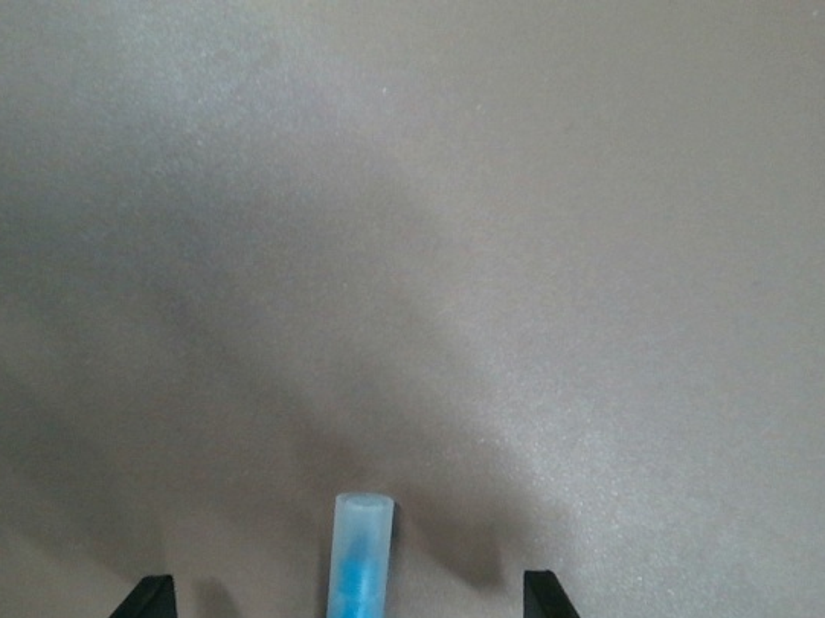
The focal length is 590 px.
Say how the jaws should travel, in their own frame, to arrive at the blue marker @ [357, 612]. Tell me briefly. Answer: Estimate: 0.002 m right, 0.002 m down and 0.011 m back.
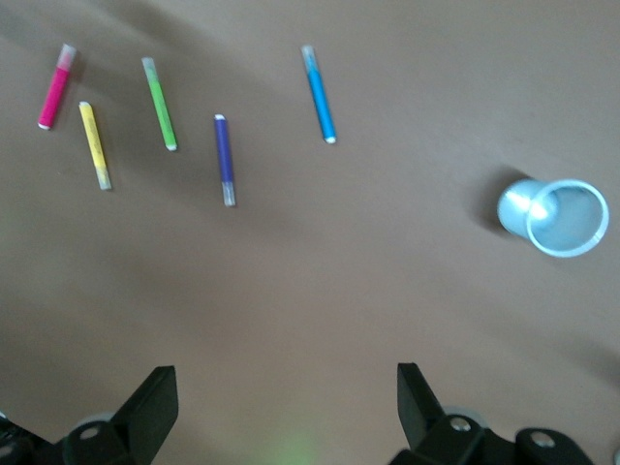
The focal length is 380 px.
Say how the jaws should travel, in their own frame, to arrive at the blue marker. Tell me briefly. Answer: Estimate: 0.024 m right, 0.210 m up and 0.381 m forward.
